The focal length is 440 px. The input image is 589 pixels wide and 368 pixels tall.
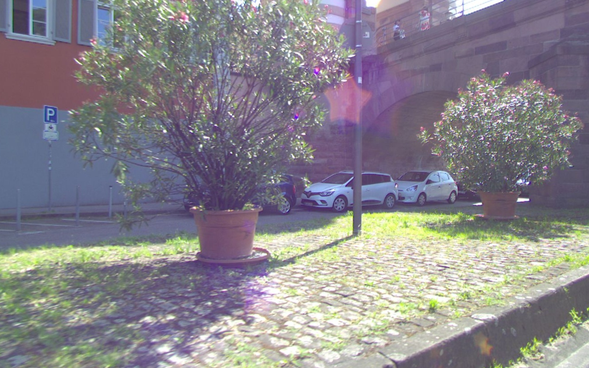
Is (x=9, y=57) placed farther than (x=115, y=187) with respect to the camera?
No

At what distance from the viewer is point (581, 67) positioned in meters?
12.8

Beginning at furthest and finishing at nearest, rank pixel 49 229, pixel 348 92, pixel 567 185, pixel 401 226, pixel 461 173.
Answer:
pixel 348 92, pixel 567 185, pixel 49 229, pixel 461 173, pixel 401 226

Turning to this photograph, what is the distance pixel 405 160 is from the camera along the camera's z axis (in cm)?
2359

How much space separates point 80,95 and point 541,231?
552 inches

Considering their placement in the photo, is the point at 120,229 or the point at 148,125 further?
the point at 120,229

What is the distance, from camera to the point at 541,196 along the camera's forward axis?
14243 millimetres

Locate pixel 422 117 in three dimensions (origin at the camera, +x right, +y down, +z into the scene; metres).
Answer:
(6.13, -3.11, 21.62)

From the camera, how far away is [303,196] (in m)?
16.4

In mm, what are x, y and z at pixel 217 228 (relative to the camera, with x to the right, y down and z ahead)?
(-1999, 1111, 11432)

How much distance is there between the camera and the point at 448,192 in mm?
20029

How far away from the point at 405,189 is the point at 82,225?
12580mm

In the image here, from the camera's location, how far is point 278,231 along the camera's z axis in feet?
25.2

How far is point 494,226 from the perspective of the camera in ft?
26.2

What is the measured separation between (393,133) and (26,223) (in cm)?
1603

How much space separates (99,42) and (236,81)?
158 cm

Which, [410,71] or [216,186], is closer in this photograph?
[216,186]

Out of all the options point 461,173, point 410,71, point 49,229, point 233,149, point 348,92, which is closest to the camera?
point 233,149

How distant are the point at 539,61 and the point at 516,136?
6.60 meters

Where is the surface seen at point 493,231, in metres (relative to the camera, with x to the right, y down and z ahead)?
(3.27, 0.74, 7.54)

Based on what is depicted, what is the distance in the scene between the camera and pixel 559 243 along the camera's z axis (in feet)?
20.9

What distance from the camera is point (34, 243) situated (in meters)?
8.86

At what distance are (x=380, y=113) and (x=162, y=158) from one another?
1653 centimetres
